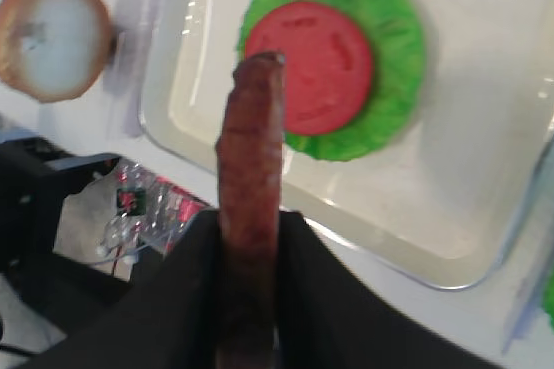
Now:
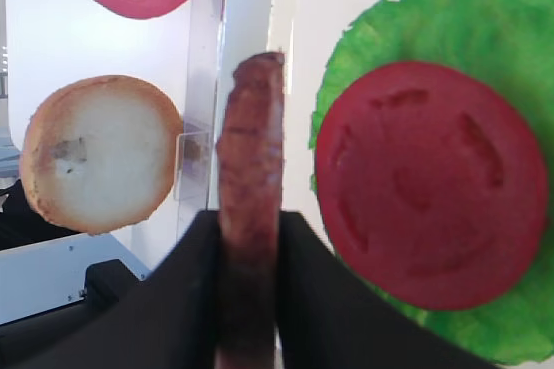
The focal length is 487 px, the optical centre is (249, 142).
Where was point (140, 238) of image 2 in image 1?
[45, 124]
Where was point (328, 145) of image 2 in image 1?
[253, 47]
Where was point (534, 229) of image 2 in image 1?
[361, 90]
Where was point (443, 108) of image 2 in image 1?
[324, 28]
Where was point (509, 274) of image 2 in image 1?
[347, 113]
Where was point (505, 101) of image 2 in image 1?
[354, 28]
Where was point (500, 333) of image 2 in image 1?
[338, 146]
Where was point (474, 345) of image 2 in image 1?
[324, 154]
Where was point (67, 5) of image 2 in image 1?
out of view
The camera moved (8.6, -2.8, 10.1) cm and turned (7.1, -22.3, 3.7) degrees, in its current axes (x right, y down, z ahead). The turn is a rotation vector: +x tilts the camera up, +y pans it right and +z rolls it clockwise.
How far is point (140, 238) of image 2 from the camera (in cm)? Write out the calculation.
Same point in image 1: (45, 124)
Lens distortion: small
With the camera's turn undone = (45, 124) rotated by (-7.1, 22.3, -3.7) degrees = (246, 191)
Disparity in x = 246 - 140 = 106 px
Pixels from centre = 246 - 249 = -3 px
Depth = (focal length × move right - pixels from centre × move ahead) / disparity = (487 × 8.6 - (-3) × 10.1) / 106 = (4188.2 - (-30.3)) / 106 = 4218.5 / 106 = 39.8 cm
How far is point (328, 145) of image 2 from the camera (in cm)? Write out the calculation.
Same point in image 1: (253, 47)
Lens distortion: small
With the camera's turn undone = (253, 47) rotated by (-7.1, 22.3, -3.7) degrees = (447, 98)
Disparity in x = 447 - 328 = 119 px
Pixels from centre = 447 - 249 = 198 px
Depth = (focal length × move right - pixels from centre × move ahead) / disparity = (487 × 8.6 - 198 × 10.1) / 119 = (4188.2 - 1999.8) / 119 = 2188.4 / 119 = 18.4 cm
